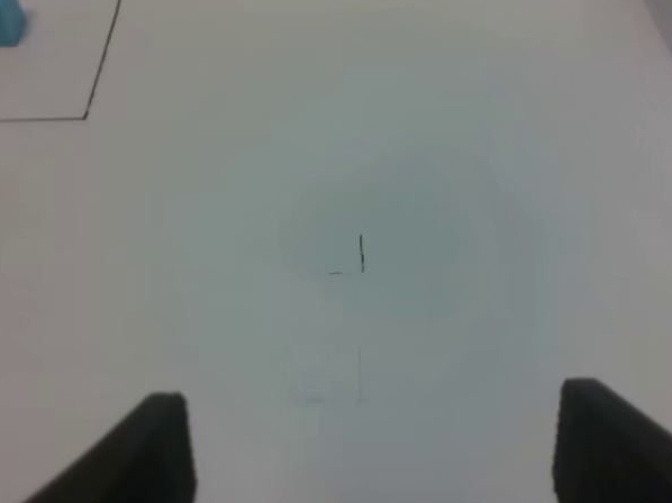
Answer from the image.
What's the z-distance of point (409, 116) from the camera? In cm, please. Format: JSON
Answer:
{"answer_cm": 52.7}
Give the depth of point (371, 316) relative to the camera. In cm, please. Format: JSON
Answer:
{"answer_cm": 41.4}
Point (345, 273) is how far from the camera? In cm, please. Format: JSON
Answer:
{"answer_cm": 43.3}
How far from the camera would you say point (607, 182) is? In cm, please. Format: JSON
Answer:
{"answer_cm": 48.6}
i need the depth for point (504, 31)
In cm, please. Format: JSON
Answer:
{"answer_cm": 59.9}
Distance of point (438, 161) from the lens? In cm, please. Format: JSON
Answer:
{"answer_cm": 49.7}
